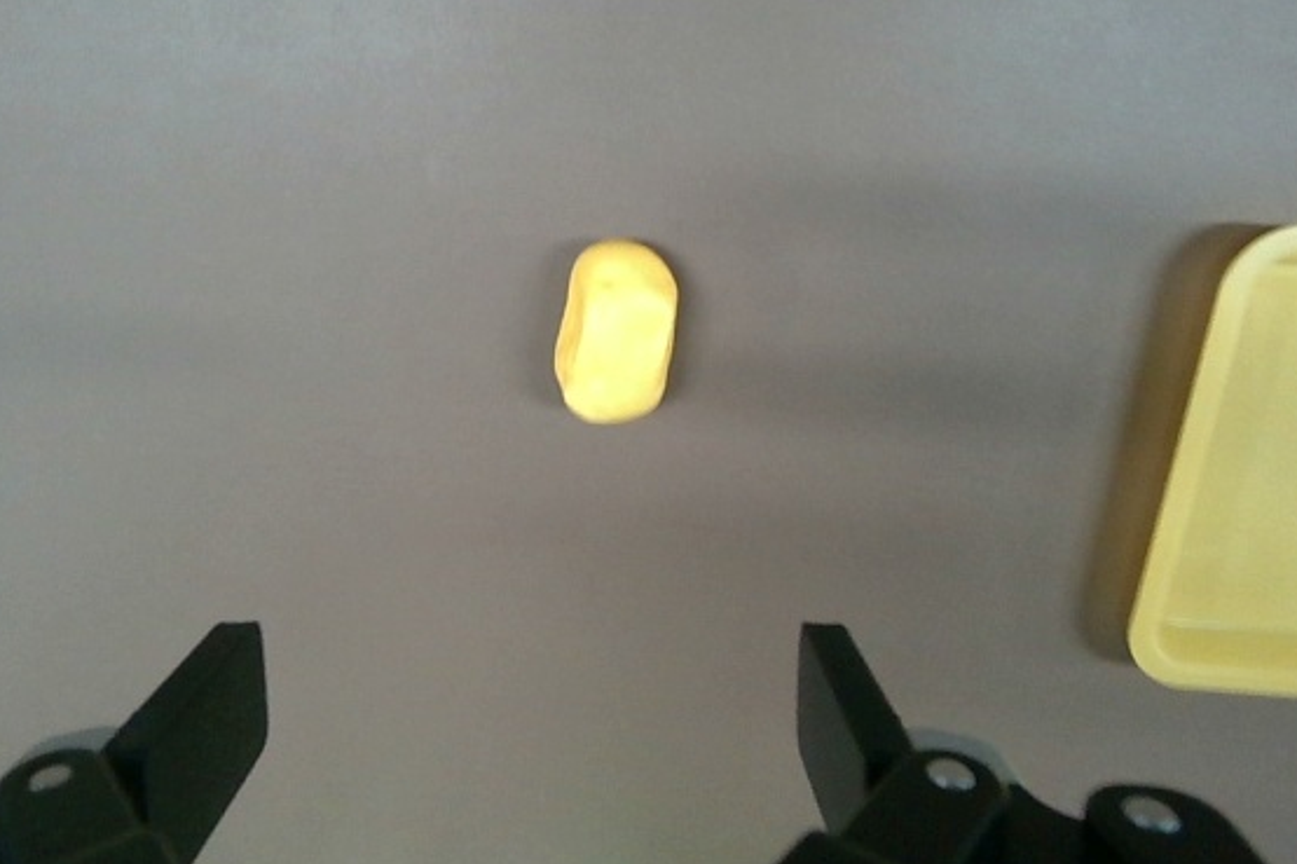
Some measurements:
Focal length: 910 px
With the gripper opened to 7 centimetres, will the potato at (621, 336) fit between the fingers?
yes

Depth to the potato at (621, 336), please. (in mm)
about 417 millimetres

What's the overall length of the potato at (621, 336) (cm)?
about 8.9 centimetres

